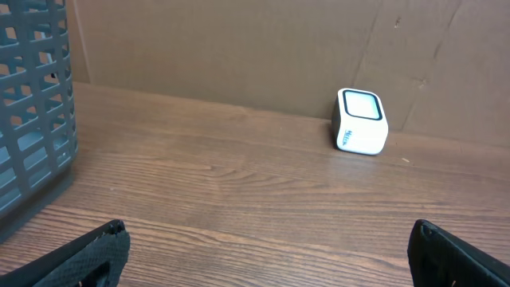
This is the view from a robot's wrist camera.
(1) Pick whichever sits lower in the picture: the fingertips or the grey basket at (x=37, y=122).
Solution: The fingertips
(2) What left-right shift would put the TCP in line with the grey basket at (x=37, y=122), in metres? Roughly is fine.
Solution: 0.21 left
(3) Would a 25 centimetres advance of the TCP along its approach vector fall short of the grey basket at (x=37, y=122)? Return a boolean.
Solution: False
